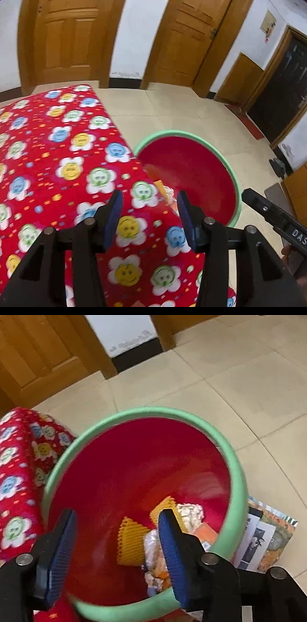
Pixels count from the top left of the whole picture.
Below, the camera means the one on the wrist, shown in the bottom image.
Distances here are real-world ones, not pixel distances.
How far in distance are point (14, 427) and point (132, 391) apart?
1044mm

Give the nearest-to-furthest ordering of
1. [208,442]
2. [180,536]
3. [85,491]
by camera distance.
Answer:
[180,536], [208,442], [85,491]

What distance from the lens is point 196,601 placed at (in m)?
0.068

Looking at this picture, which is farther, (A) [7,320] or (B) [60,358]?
(B) [60,358]

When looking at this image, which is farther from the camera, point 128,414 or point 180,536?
point 128,414

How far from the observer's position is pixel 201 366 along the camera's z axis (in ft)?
4.045

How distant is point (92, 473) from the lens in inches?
12.99

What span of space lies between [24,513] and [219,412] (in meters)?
0.933

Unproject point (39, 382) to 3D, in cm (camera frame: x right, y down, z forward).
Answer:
(-86.0, -65.7, 153.9)

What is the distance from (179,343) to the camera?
1.465 metres

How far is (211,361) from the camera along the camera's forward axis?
4.047ft

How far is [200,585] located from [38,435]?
432 millimetres

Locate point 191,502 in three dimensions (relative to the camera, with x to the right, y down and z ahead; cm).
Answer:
(7.1, 6.3, 43.0)

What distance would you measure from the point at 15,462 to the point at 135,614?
0.808 feet

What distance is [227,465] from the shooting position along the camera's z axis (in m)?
0.205

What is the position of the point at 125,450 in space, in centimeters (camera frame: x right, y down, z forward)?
(-3.9, -2.6, 33.1)

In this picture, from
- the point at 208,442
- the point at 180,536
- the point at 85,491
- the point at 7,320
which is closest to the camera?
the point at 180,536

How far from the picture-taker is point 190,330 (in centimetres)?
154.3

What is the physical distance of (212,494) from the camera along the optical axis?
38.0cm

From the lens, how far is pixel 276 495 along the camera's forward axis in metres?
0.691

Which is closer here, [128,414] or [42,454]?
[128,414]

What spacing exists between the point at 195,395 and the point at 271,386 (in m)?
0.388

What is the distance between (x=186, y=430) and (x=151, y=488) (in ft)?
0.509
